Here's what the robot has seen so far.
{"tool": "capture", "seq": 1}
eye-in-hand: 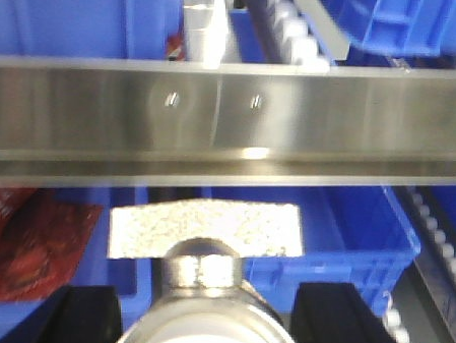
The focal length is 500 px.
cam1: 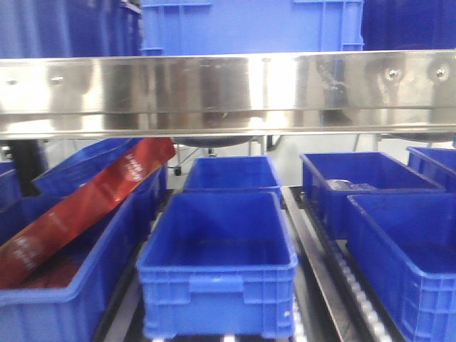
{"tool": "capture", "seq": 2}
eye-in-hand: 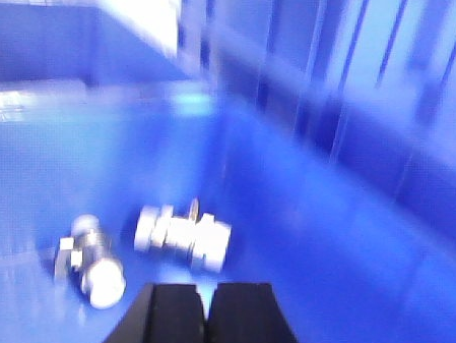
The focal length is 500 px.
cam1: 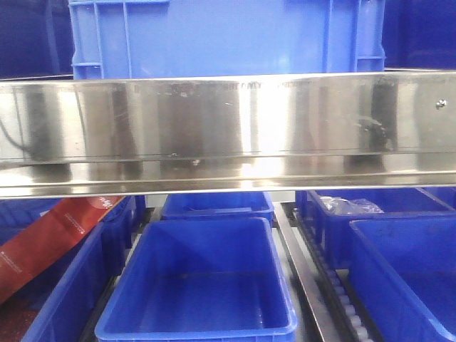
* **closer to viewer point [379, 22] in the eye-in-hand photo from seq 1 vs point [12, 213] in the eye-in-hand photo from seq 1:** point [379, 22] in the eye-in-hand photo from seq 1
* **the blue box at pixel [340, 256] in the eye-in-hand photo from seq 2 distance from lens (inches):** 17
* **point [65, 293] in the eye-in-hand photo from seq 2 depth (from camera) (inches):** 18
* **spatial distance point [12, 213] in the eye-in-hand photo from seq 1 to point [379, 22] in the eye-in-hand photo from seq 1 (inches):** 27
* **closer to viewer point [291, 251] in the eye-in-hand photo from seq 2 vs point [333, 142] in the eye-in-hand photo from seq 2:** point [291, 251] in the eye-in-hand photo from seq 2
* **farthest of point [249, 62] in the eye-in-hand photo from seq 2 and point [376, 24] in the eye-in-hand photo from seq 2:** point [249, 62] in the eye-in-hand photo from seq 2
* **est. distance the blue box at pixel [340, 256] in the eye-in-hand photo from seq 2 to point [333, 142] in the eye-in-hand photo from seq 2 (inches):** 8
